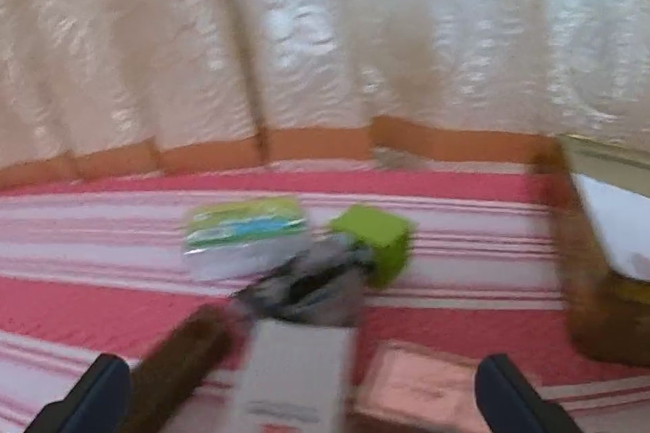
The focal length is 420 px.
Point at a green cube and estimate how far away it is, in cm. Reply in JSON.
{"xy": [374, 243], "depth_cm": 21.8}
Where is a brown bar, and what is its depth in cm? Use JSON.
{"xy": [170, 400], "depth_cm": 16.3}
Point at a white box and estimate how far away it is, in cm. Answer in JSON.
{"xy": [286, 426], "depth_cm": 13.7}
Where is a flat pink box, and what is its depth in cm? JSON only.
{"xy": [416, 400], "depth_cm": 15.2}
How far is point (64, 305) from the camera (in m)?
0.231
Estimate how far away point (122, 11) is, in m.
0.273
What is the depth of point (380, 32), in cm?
30.5
